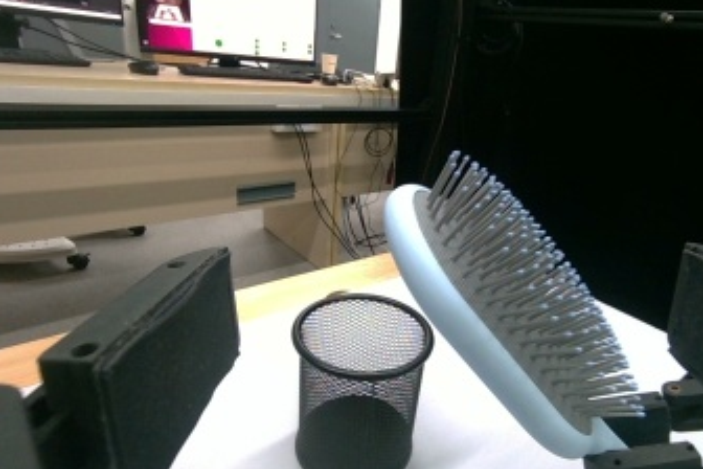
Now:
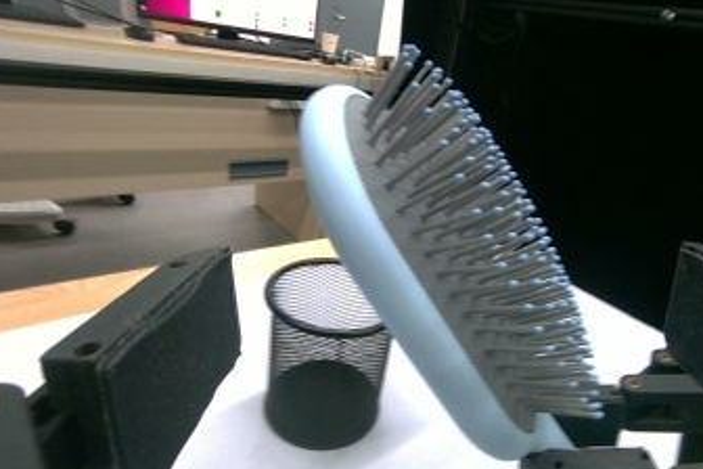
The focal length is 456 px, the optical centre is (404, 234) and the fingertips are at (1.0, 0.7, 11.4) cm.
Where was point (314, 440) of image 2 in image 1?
out of view
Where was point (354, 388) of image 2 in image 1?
[387, 423]
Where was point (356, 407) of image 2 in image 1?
[390, 442]
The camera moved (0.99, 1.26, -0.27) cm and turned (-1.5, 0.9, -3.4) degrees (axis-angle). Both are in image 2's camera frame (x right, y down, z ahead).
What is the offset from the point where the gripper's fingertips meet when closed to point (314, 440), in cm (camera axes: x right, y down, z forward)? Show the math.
Match in image 1: out of view, so can't triangulate
Depth ≈ 29.2 cm
Right of the camera = (x - centre x) · depth / focal length = (314 - 404) · 29.2 / 456 = -5.8 cm
Down from the camera = (y - centre y) · depth / focal length = (440 - 234) · 29.2 / 456 = 13.2 cm
From the fingertips = (right, down, depth) - fingertips = (-5.8, 13.2, 29.2) - (1.0, 0.7, 11.4) = (-6.8, 12.5, 17.8) cm
Between the fingers? no
